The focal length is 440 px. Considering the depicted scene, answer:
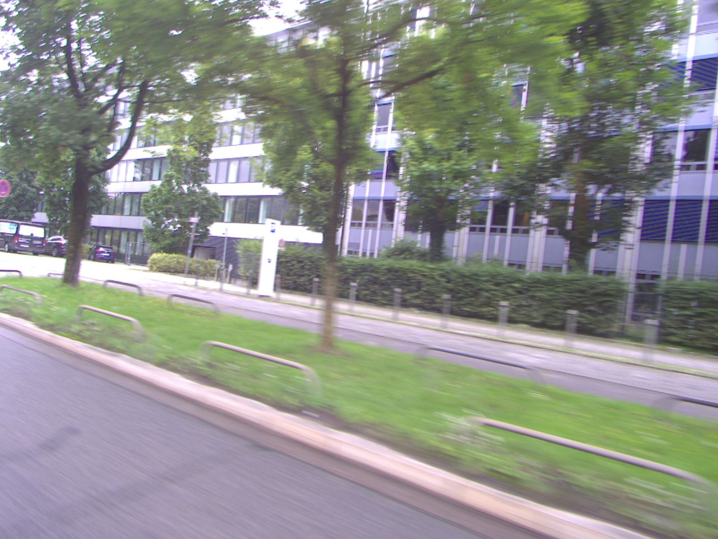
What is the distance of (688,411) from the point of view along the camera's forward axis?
6.10 meters

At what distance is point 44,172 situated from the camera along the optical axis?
11.3 meters

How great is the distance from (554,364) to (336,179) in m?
5.35

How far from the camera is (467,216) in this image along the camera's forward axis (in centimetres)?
2149

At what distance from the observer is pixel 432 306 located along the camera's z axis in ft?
58.8

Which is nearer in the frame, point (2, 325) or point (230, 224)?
point (2, 325)

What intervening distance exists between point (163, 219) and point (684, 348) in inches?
1166

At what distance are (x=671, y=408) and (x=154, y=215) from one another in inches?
1254

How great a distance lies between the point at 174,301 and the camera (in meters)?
12.3

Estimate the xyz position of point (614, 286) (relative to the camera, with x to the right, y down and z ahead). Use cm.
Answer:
(814, 54, 1441)

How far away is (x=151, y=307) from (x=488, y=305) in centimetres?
1256

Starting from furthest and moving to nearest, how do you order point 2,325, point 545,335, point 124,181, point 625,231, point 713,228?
point 124,181 → point 713,228 → point 625,231 → point 545,335 → point 2,325

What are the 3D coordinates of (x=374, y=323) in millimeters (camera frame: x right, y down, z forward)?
(401, 1412, 11979)

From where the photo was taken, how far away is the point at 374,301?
1936 cm

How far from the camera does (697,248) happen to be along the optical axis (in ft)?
67.7

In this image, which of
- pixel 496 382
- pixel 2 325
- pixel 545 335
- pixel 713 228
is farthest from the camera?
pixel 713 228

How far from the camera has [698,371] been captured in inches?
363

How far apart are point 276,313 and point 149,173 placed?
130 feet

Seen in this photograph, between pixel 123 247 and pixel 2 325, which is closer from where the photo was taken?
pixel 2 325

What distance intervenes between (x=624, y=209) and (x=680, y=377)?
1042 cm

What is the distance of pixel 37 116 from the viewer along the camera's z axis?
10.2 metres

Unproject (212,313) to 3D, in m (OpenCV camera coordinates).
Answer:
(-3.43, 1.00, 10.18)
